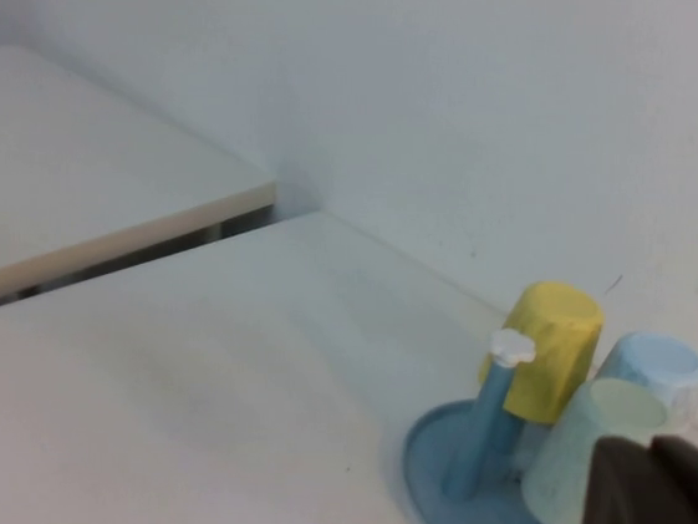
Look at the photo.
Find the distance between point (559,95) and the camera. Give it in cm. No need to be exact. Approx. 65 centimeters
Compute the depth difference, point (515,278) minus point (596,467). Give it in cm. No need to be exact. Approx. 64 centimeters
depth of point (393,64)
Give it in cm. No need to be exact. Approx. 75 centimeters
